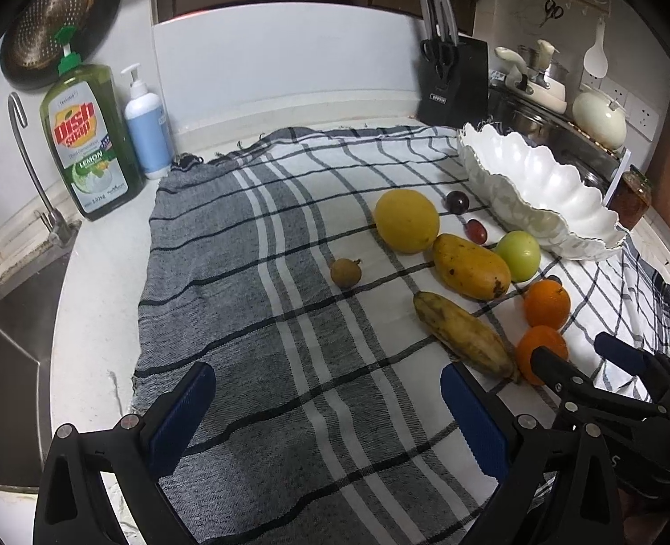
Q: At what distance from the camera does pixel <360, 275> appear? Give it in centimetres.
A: 21.2 centimetres
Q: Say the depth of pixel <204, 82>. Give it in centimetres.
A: 32.5 centimetres
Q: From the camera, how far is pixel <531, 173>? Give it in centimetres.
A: 36.2 centimetres
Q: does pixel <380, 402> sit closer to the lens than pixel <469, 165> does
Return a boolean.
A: true
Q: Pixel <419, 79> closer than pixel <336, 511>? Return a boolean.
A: false
